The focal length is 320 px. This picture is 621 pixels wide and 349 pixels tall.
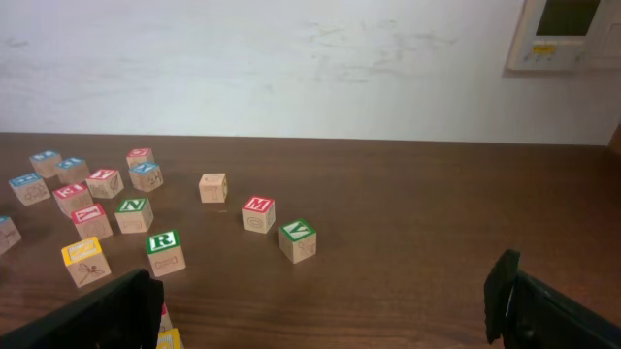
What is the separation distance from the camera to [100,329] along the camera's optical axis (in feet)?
0.221

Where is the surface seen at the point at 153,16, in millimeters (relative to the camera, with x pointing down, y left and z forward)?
(-267, 262, 531)

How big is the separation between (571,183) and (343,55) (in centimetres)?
41.8

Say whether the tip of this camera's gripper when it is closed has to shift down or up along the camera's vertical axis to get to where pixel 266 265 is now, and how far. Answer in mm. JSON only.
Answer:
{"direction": "down", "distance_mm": 62}

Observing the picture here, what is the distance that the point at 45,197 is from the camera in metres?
0.439

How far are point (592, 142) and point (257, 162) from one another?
0.654 m

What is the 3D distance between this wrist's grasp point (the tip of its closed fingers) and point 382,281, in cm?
24.2

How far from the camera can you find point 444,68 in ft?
1.824

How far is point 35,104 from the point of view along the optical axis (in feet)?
2.010

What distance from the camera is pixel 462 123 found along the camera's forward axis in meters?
0.606

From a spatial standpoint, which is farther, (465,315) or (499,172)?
(499,172)

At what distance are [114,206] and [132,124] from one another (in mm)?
268

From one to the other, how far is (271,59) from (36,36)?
416 millimetres

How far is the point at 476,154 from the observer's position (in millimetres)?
574

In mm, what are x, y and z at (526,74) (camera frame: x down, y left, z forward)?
(-178, -389, 556)

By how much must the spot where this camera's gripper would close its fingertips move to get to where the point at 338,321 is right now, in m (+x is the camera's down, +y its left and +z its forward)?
(0.095, -0.027, 0.180)

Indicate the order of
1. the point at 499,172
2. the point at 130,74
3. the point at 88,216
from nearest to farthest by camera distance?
the point at 88,216, the point at 499,172, the point at 130,74

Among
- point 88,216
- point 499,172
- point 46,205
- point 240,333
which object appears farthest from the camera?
point 499,172

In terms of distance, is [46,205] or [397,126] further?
[397,126]

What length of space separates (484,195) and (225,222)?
1.197ft

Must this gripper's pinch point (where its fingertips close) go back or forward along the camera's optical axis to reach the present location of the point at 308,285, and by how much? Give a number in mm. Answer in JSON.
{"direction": "forward", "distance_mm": 214}

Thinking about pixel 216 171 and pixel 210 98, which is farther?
pixel 210 98

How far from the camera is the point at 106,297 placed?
7.1 centimetres

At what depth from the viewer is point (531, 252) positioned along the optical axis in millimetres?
352

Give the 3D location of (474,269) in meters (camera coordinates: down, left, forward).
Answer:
(0.100, -0.176, 0.329)

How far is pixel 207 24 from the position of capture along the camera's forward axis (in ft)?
1.751

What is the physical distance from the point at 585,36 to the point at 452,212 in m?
0.400
